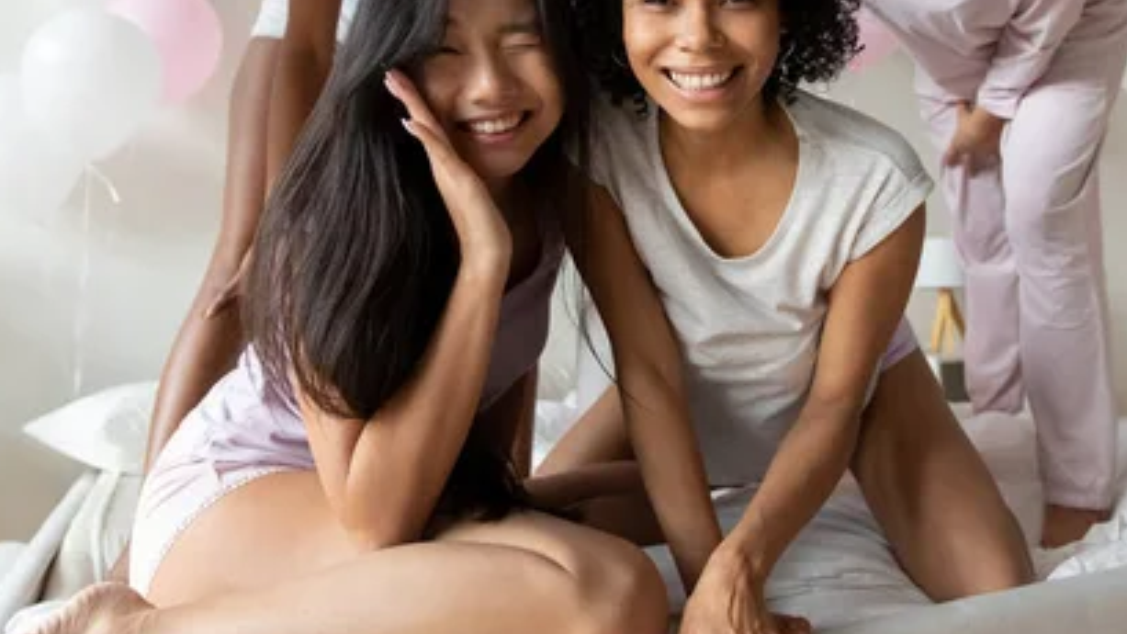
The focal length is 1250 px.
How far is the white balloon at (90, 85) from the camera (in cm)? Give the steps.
Edge pixels: (90, 7), (90, 162)
Actual span ≈ 23.6 cm
Span in the image = 162 − 7 = 155 px
Distance from the camera = focal length × actual span ÷ span in the image = 1250 × 23.6 ÷ 155 = 190.3 cm
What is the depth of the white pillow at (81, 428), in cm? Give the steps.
Edge pixels: (23, 428), (149, 428)
Actual span ≈ 17.5 cm
Span in the image = 149 − 23 = 126 px
Distance from the camera = focal length × actual span ÷ span in the image = 1250 × 17.5 ÷ 126 = 173.6 cm
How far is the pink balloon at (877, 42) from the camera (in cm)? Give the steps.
Edge pixels: (867, 8), (867, 68)
Actual span ≈ 11.4 cm
Span in the image = 68 − 8 = 60 px
Distance from the camera = focal length × actual span ÷ span in the image = 1250 × 11.4 ÷ 60 = 237.5 cm
